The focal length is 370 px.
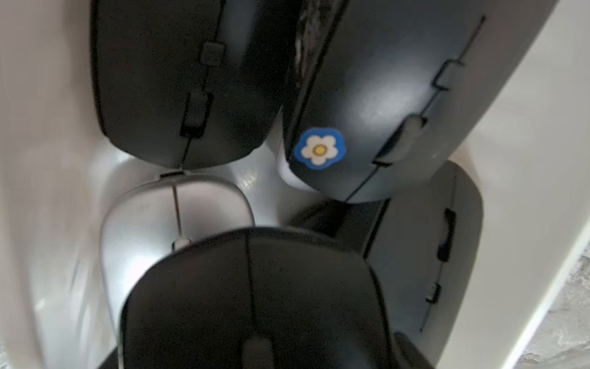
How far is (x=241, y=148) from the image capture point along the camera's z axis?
0.372 ft

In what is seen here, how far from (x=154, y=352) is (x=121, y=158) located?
0.073m

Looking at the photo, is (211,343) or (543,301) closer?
(211,343)

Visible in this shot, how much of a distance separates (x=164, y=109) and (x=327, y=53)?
0.153 ft

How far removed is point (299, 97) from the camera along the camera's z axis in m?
0.085

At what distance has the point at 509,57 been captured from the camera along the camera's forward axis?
8.8cm

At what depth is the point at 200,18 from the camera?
81 millimetres

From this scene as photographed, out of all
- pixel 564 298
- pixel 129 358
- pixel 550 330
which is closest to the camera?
pixel 129 358

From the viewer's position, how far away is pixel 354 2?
7.0 cm

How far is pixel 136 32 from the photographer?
0.260 ft

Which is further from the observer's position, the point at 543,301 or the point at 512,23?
the point at 543,301

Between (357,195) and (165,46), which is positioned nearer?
(165,46)

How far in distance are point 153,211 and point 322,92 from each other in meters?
0.071

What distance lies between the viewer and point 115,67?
84 mm

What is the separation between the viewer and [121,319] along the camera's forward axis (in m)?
0.074

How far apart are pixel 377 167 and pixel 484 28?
0.039m

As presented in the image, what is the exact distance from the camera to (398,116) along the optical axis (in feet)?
0.287

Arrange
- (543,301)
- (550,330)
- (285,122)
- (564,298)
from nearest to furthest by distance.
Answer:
1. (285,122)
2. (543,301)
3. (564,298)
4. (550,330)

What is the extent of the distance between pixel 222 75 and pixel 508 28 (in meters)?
0.067

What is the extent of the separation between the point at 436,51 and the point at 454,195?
71 mm

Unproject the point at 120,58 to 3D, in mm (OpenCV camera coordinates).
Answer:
(-43, -29, 83)

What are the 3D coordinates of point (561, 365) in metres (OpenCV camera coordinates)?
(0.253, 0.158, 0.399)

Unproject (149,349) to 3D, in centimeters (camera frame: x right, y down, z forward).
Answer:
(-2.8, 2.8, 7.1)
